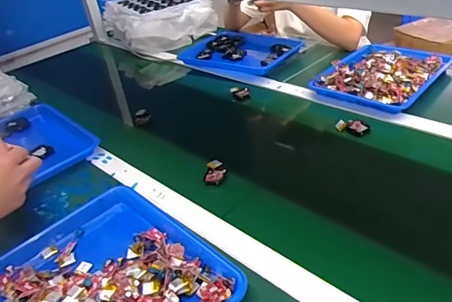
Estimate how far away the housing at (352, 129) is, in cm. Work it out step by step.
Edge pixels: (337, 122), (370, 132)
True span ≈ 7.0 cm
Apparent span = sqrt((370 - 337)^2 + (132 - 122)^2) = 34 px
Focal length ≈ 400 px
Depth = focal length * true span / apparent span = 400 * 7.0 / 34 = 82.4 cm
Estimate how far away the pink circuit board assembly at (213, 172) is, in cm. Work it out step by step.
Edge pixels: (215, 159), (215, 185)
True span ≈ 4.9 cm
Apparent span = 185 - 159 = 26 px
Depth = focal length * true span / apparent span = 400 * 4.9 / 26 = 75.4 cm
